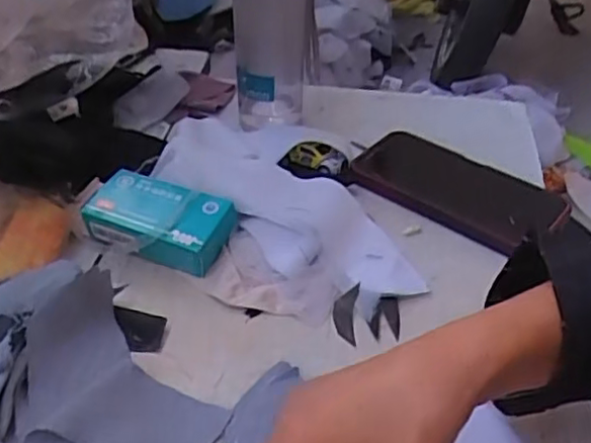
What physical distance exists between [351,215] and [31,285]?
237 millimetres

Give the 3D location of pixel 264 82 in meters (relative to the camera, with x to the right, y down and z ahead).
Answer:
(-0.027, -0.123, 0.586)

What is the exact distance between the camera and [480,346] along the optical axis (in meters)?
0.298

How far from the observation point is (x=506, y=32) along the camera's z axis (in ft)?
4.667

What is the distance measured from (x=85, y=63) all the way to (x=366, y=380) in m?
0.381

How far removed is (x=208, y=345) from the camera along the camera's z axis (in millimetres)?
432

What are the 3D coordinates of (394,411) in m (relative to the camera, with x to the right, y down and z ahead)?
(0.040, 0.077, 0.273)

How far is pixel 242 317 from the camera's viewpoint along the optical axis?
452 mm

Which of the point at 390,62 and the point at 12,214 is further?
the point at 390,62

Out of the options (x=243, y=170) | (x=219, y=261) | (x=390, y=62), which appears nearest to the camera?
(x=219, y=261)

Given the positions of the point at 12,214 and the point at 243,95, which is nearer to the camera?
the point at 12,214

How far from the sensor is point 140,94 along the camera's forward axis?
2.123 feet

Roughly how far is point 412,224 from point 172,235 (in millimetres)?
188

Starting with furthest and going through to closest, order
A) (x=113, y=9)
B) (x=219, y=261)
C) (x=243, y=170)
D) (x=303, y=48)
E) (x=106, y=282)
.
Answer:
1. (x=303, y=48)
2. (x=113, y=9)
3. (x=243, y=170)
4. (x=219, y=261)
5. (x=106, y=282)

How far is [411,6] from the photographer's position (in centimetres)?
198.4

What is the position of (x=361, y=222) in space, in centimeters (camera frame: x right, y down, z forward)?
(5.1, 0.0, 51.4)

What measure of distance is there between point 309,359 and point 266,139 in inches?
8.61

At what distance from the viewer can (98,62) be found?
53.9 centimetres

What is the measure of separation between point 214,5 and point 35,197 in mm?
1089

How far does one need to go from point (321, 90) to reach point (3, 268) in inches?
13.73

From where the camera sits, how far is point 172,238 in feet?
1.538

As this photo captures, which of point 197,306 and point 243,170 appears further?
point 243,170

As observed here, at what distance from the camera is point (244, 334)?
443 mm
